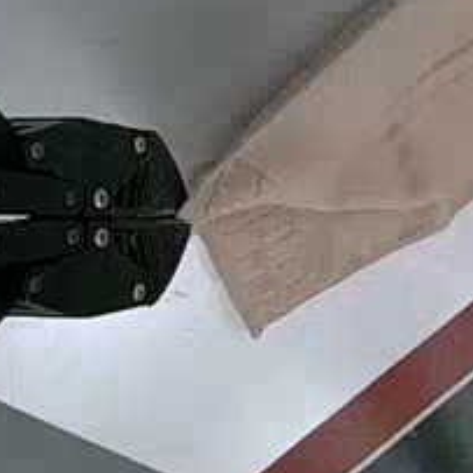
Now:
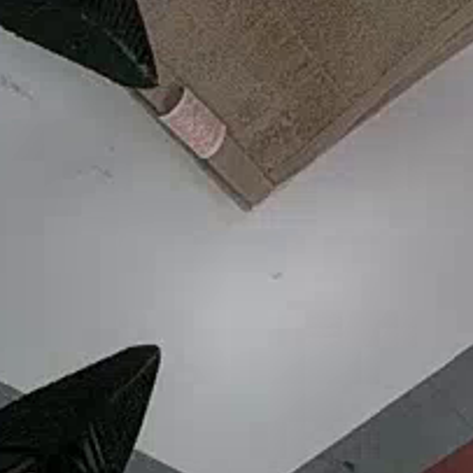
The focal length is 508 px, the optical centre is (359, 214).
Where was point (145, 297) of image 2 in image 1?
[207, 389]
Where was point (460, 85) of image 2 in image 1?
[390, 259]
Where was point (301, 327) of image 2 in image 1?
[286, 390]
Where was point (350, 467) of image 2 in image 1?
hidden
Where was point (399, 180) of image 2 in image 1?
[353, 307]
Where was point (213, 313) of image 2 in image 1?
[241, 391]
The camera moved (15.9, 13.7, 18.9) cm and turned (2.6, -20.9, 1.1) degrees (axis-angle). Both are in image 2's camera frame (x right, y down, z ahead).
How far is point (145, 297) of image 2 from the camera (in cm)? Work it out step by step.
Same point in image 1: (207, 389)
Lens distortion: small
With the camera's turn undone = (207, 389) rotated by (-2.6, 20.9, -1.1) degrees = (399, 409)
Disparity in x = 399 - 145 = 254 px
Pixels from centre = 399 - 359 = 40 px
Depth = (focal length * move right - pixels from centre * move ahead) / disparity = (508 * 15.9 - 40 * 18.9) / 254 = (8077.2 - 756) / 254 = 7321.2 / 254 = 28.8 cm
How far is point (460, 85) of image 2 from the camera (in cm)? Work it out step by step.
Same point in image 1: (390, 259)
Lens distortion: small
With the camera's turn undone = (390, 259) rotated by (-2.6, 20.9, -1.1) degrees = (591, 286)
Disparity in y = 286 - 85 = 201 px
Pixels from centre = 286 - 214 = 72 px
Depth = (focal length * move down - pixels from centre * move ahead) / disparity = (508 * 13.7 - 72 * 18.9) / 201 = (6959.6 - 1360.8) / 201 = 5598.8 / 201 = 27.9 cm
